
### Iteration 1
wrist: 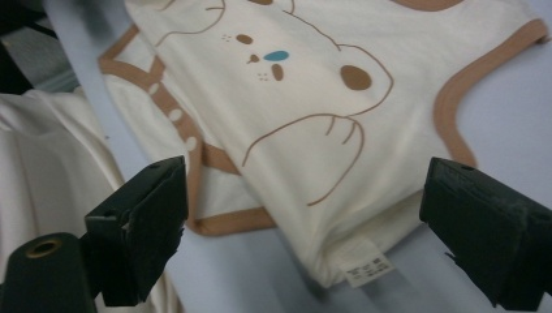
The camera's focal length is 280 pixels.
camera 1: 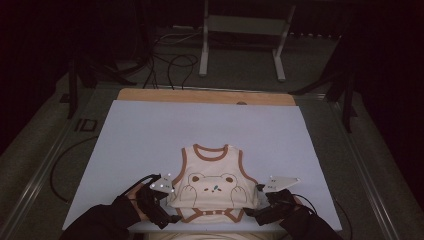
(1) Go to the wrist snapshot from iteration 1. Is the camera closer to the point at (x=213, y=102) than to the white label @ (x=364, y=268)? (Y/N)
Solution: N
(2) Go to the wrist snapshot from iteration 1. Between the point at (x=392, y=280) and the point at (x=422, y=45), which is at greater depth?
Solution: The point at (x=422, y=45)

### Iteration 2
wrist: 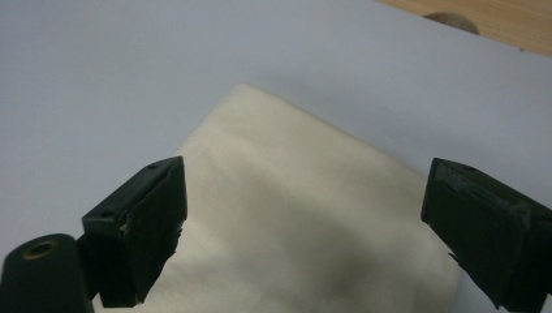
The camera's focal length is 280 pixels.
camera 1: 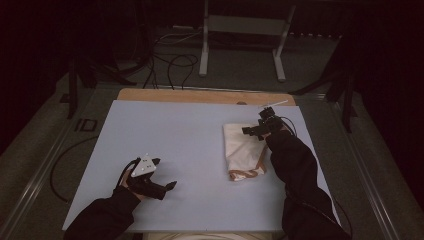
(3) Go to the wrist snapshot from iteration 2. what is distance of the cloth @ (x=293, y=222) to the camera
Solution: 15.6 cm
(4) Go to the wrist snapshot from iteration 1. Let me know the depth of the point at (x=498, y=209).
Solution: 6.6 cm
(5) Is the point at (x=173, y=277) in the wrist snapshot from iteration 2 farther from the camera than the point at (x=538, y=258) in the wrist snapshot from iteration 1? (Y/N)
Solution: Y
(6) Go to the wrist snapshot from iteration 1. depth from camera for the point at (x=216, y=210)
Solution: 15.1 cm
